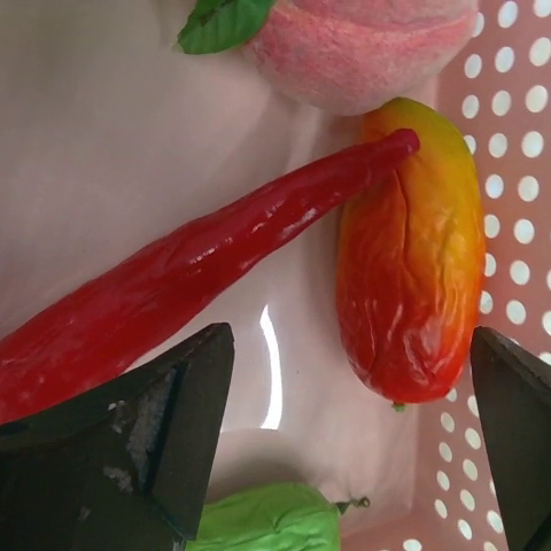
Keeping the green pepper where it is, which way must the red chili be moved to reach it, right or left? -> right
Does the red chili appear to the left or to the right of the pink peach in the frame? -> left
With respect to the red chili, does the pink peach appear down or up in the frame? -> up
Which direction in the image, down or up, should the green pepper be moved toward the red chili? -> up
